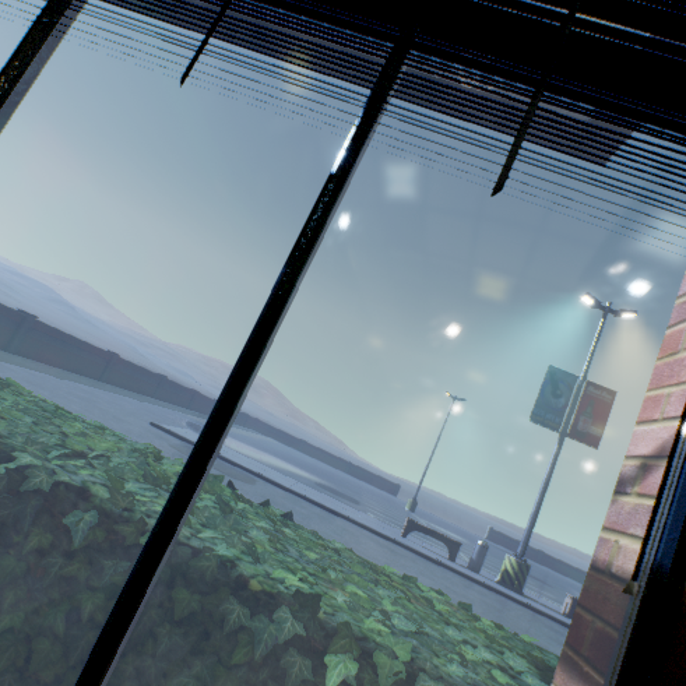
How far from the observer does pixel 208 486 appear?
5.94 feet

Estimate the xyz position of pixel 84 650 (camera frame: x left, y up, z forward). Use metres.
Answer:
(0.64, -0.77, 1.04)

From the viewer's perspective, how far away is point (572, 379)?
15338 mm

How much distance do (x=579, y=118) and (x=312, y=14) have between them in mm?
2378

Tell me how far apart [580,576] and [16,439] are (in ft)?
206

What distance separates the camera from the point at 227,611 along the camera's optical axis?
3.48 feet

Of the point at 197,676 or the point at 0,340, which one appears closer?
the point at 197,676

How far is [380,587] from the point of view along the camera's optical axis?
1539mm

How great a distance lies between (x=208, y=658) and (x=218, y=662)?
0.09 feet

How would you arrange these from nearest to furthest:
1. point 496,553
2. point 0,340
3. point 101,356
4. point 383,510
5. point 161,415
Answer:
point 0,340
point 161,415
point 101,356
point 383,510
point 496,553

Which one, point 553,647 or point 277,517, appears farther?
point 553,647

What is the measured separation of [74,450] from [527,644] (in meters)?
1.92

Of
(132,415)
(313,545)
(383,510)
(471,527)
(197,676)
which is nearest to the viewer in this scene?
(197,676)

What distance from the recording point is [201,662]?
41.2 inches

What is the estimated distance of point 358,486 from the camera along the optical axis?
3524 centimetres

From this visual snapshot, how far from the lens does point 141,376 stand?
962 inches

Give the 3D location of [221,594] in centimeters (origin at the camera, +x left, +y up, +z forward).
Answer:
(31, -63, 108)

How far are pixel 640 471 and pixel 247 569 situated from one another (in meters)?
1.13

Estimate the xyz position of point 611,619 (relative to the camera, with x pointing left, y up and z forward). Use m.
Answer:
(-0.68, -0.70, 1.14)

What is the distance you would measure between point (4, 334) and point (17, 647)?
56.9 feet

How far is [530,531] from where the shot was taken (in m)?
14.0

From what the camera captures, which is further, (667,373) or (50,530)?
(667,373)

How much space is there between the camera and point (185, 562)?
1.11 metres
